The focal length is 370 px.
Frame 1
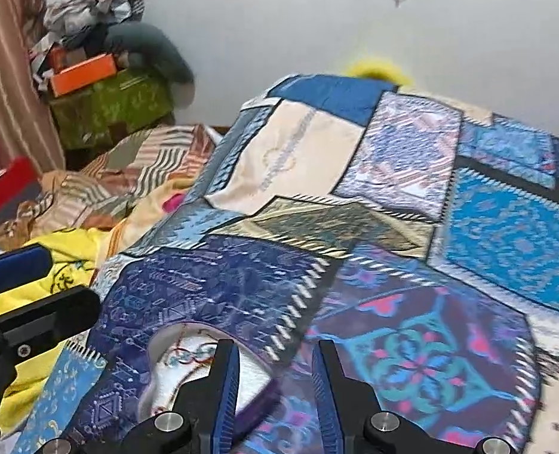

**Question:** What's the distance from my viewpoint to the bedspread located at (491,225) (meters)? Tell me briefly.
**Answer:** It's roughly 0.484 metres from the lens.

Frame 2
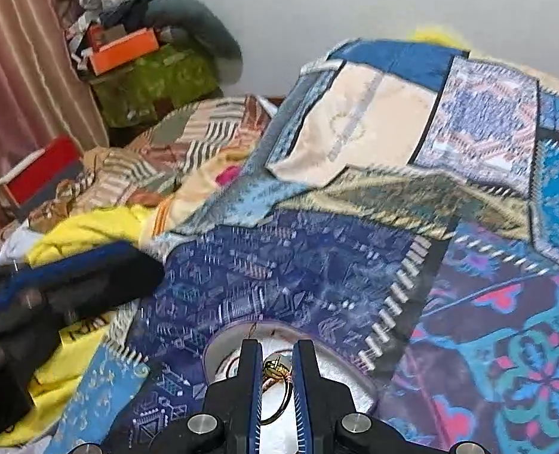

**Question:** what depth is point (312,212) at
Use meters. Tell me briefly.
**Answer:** 0.308 metres, roughly.

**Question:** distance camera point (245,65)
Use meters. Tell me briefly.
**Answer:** Somewhere near 1.615 metres.

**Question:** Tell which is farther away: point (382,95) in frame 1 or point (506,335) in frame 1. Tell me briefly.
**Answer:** Point (382,95) in frame 1 is further away.

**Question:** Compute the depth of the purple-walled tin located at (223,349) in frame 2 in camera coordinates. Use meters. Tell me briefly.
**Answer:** It's 0.203 metres away.

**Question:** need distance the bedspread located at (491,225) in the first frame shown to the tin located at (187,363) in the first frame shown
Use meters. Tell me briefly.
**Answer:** 0.459 metres

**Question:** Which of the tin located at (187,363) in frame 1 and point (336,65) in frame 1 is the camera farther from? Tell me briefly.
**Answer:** Point (336,65) in frame 1 is deeper.

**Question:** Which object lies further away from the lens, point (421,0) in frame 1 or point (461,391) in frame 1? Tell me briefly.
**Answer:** That would be point (421,0) in frame 1.

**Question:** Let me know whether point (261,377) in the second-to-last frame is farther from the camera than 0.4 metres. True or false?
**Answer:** false

